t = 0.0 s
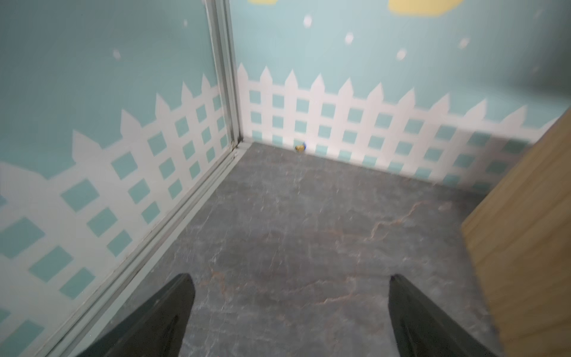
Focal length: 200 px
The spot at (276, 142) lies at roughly 53.4 centimeters from the camera.
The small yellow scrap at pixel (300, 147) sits 50.8 centimeters from the camera.
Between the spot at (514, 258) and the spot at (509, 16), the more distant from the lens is the spot at (509, 16).
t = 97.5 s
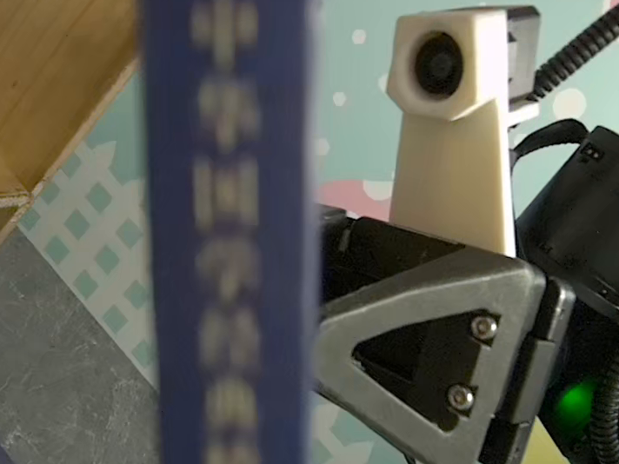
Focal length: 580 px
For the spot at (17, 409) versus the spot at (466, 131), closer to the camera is the spot at (466, 131).
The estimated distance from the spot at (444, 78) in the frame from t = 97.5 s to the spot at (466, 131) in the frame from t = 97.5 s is 1.8 centimeters.
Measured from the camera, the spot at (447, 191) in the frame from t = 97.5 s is 21.2 centimeters away.
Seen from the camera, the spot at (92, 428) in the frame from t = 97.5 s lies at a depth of 58.5 centimeters.
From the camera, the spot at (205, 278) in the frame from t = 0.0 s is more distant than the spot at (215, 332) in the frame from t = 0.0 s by 4.0 centimeters.
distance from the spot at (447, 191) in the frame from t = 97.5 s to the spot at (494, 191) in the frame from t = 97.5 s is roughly 1.6 centimeters
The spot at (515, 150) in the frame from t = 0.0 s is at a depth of 38.6 centimeters.
